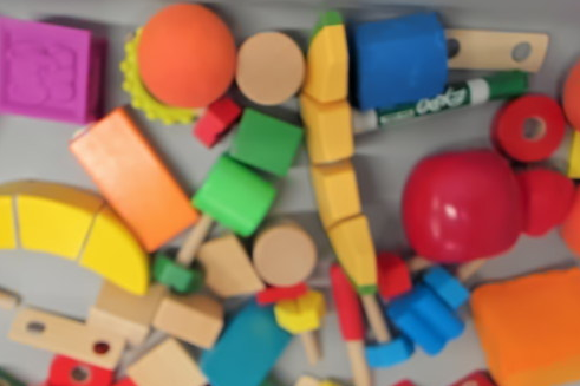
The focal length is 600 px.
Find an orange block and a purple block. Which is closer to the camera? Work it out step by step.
Orange block: pixel (542, 328), depth ~ 43.7 cm
Purple block: pixel (49, 67), depth ~ 36.1 cm
Depths: 36.1 < 43.7
Answer: purple block
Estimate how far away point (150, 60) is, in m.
0.35
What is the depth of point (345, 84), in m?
0.37
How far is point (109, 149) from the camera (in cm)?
40.4
